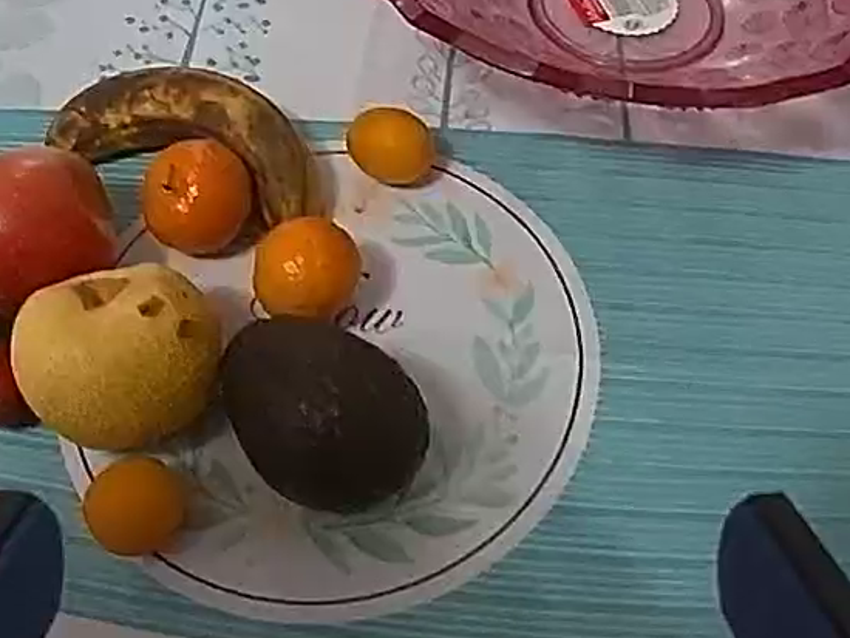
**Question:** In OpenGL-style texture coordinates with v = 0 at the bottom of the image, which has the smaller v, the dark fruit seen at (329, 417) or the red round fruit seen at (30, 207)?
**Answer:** the dark fruit

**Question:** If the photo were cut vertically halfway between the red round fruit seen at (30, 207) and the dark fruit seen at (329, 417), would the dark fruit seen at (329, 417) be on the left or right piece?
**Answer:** right

